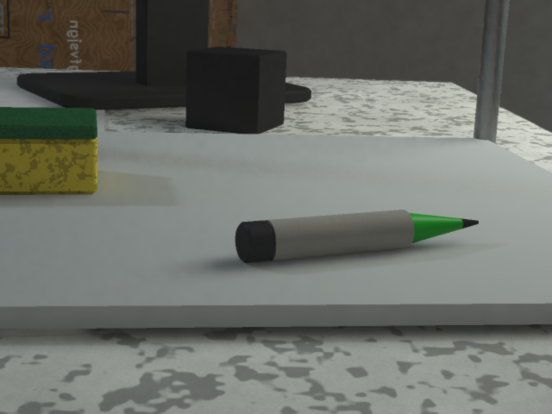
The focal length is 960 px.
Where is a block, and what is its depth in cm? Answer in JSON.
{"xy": [235, 90], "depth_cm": 64.7}
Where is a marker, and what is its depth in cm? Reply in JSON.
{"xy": [339, 234], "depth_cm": 33.9}
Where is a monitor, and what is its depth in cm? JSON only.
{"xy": [153, 65], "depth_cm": 78.8}
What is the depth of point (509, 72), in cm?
388.4
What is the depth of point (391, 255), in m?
0.35
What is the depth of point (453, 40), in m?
3.99
